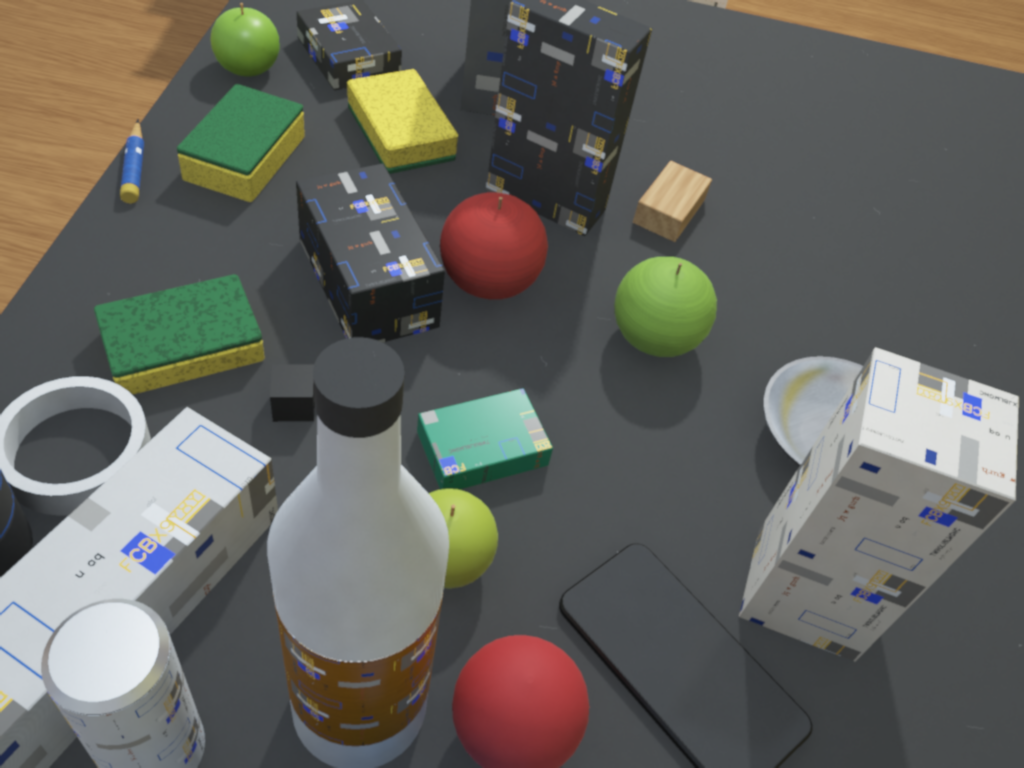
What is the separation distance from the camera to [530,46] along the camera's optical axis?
0.724 m

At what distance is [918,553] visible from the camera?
0.513m

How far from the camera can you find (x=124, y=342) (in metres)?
0.662

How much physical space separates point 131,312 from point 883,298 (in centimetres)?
59.5

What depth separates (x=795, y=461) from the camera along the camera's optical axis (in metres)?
0.670

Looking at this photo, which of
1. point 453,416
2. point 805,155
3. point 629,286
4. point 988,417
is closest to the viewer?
point 988,417

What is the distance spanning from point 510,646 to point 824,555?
182mm

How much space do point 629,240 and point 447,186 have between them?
16.3 cm

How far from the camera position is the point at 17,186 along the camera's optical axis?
5.368 ft

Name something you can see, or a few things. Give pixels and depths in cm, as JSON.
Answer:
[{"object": "bottle", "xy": [358, 569], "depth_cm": 37.7}, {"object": "sponge", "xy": [179, 334], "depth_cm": 67.2}]

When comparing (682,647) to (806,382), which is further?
(806,382)

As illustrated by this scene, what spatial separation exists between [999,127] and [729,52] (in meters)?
0.286

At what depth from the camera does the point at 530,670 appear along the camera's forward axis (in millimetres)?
504

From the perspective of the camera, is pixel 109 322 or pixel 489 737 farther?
pixel 109 322

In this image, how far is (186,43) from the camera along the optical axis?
6.361 feet

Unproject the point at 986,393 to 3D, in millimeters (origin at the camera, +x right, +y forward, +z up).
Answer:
(243, 500, -5)

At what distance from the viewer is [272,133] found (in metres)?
0.805

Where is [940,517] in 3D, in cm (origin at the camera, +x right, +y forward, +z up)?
(21.4, 48.7, -6.7)
